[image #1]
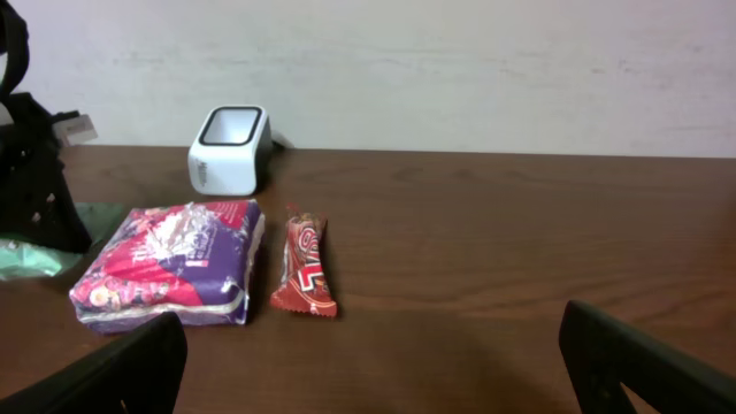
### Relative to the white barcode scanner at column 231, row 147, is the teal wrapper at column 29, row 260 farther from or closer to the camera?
closer

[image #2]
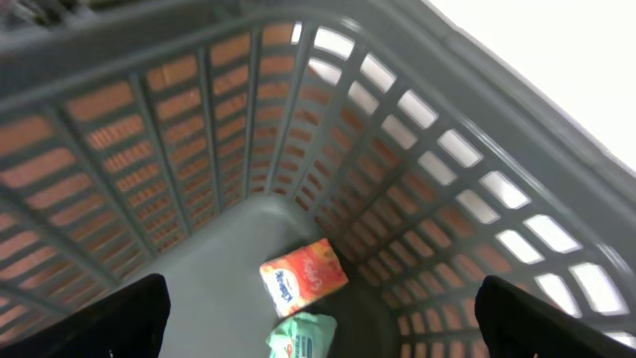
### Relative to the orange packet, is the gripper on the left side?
no

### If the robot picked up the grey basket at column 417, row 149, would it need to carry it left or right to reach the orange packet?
left

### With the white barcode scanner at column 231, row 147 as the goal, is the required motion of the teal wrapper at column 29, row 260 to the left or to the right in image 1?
right

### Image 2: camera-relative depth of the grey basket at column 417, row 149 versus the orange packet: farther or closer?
closer

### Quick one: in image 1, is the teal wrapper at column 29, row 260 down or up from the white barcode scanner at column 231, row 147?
down

